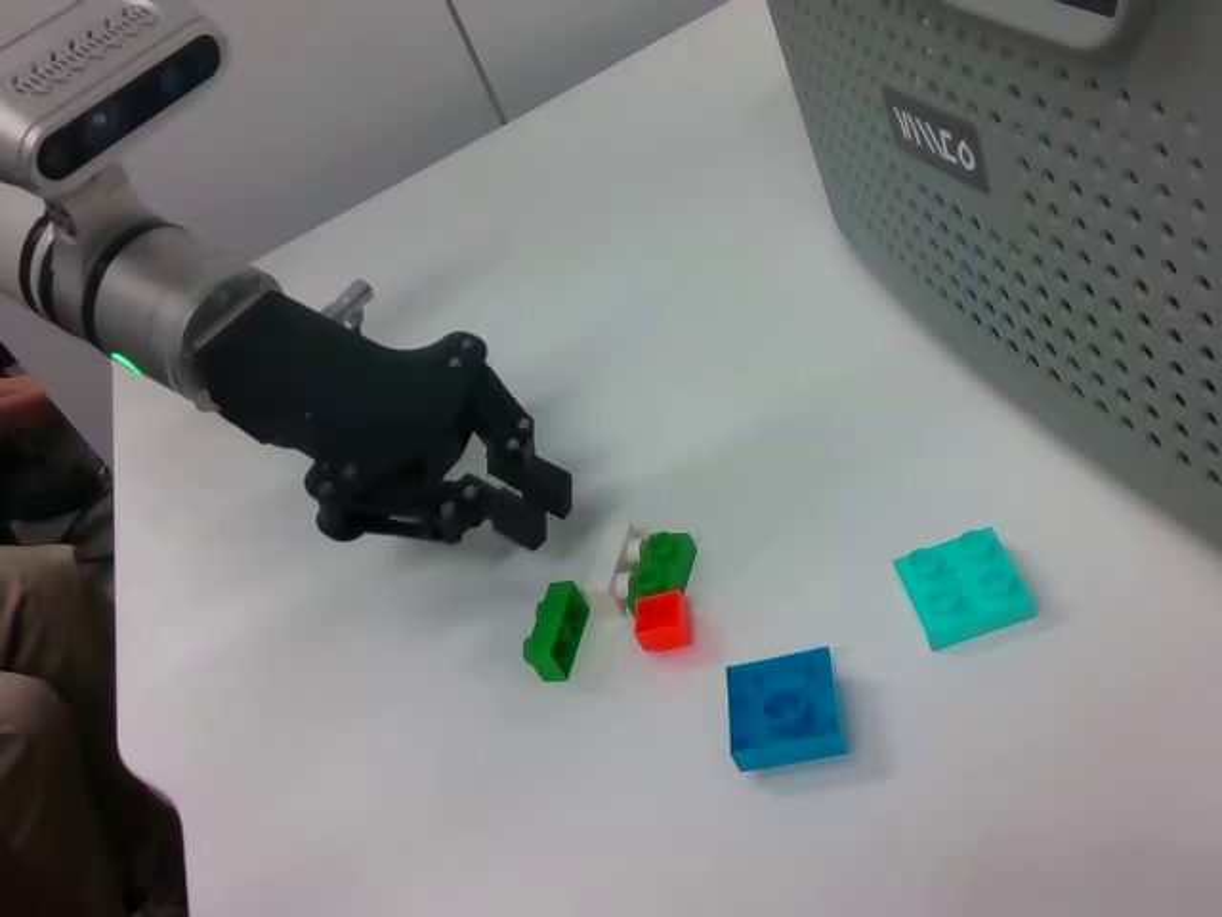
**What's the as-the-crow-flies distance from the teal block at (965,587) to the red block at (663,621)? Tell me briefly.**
approx 9.5 cm

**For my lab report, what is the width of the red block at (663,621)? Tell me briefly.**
Around 1.8 cm, I'd say.

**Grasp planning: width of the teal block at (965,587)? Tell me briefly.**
About 3.2 cm across.

